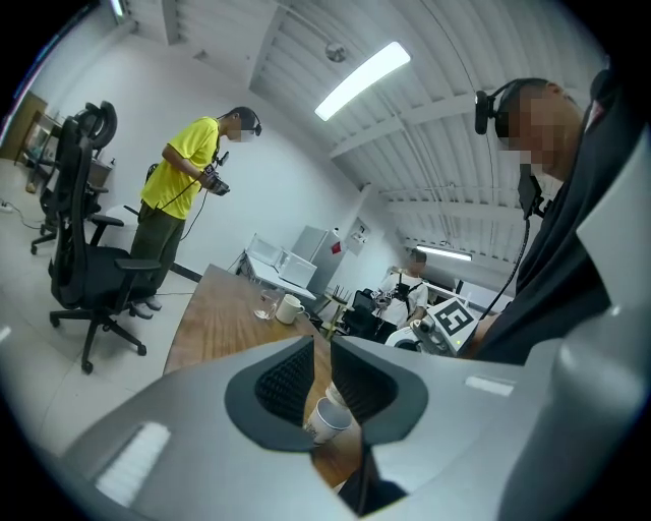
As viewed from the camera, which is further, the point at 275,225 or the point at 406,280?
the point at 275,225

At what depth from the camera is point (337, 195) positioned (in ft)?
8.386

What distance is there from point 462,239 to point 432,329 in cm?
353.6

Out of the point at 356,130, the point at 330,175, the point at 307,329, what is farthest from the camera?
the point at 330,175

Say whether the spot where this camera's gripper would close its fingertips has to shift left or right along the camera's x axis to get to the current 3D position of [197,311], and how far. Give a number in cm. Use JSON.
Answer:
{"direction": "left", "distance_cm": 39.2}

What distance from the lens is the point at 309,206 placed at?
7.647ft

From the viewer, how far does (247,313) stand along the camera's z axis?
0.545 m

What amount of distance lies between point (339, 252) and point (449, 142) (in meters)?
1.942

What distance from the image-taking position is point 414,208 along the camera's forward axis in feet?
8.147

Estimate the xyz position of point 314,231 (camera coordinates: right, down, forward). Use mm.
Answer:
(-139, -385, 2114)

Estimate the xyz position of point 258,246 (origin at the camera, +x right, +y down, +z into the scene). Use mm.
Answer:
(-709, -132, 1572)

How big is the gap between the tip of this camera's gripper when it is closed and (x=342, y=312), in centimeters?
299.3

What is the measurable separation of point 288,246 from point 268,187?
0.906m

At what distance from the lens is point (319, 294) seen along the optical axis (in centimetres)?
218.1

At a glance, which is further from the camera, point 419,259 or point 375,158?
point 375,158

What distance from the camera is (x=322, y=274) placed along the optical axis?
2.091m

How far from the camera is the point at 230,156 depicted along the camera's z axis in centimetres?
159.7

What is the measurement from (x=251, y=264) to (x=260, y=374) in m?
1.389

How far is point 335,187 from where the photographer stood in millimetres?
2505

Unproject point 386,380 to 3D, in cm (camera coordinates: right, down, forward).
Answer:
(3.1, 6.2, 6.3)

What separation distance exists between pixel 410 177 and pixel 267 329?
2.698m

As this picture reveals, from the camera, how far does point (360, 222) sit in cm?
275.1

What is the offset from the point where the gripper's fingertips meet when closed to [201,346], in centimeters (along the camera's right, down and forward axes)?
(-29.8, 15.4, 16.5)

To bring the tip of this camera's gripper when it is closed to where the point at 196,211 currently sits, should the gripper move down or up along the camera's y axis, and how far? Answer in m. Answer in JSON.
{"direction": "up", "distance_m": 0.657}

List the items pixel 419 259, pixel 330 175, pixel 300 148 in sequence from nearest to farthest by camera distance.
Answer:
pixel 419 259
pixel 300 148
pixel 330 175

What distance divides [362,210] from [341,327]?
2277 millimetres

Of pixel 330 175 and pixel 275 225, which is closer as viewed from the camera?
pixel 275 225
